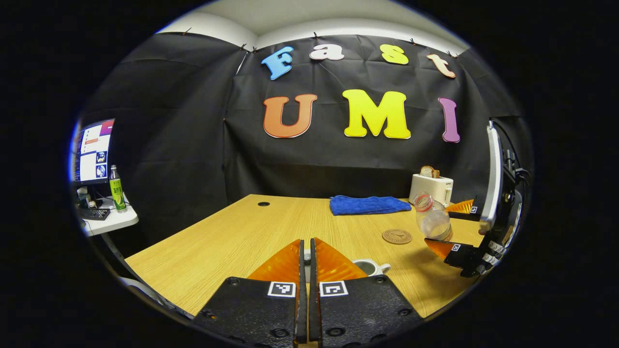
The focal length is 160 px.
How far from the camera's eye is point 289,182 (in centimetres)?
81.5

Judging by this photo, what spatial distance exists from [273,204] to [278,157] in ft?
0.955

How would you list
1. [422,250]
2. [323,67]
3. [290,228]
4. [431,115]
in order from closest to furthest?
[422,250], [290,228], [431,115], [323,67]

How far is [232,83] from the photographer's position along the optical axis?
31.20 inches

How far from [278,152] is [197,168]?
1.516 feet

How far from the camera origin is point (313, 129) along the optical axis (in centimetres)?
76.9

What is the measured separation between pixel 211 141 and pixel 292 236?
0.750 metres

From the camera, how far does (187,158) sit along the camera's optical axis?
61.7 cm

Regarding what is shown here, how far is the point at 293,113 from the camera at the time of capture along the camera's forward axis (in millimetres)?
793

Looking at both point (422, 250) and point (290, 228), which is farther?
point (290, 228)

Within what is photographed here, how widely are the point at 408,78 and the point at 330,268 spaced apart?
1.066 metres

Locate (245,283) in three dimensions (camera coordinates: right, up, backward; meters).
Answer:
(-0.035, -0.068, -0.062)

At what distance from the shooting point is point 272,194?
85.3 centimetres

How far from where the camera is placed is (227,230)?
0.377 metres

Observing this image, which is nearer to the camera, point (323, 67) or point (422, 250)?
point (422, 250)

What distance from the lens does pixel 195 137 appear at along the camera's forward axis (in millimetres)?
644

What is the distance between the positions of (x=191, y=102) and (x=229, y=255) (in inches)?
33.90

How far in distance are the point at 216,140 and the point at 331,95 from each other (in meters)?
0.723

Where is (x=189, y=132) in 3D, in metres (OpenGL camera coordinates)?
(-0.618, 0.273, -0.601)

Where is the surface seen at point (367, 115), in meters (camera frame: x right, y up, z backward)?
(0.307, 0.364, -0.686)

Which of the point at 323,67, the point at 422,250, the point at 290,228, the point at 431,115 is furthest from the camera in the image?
the point at 323,67

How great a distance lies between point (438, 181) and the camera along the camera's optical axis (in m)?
0.426
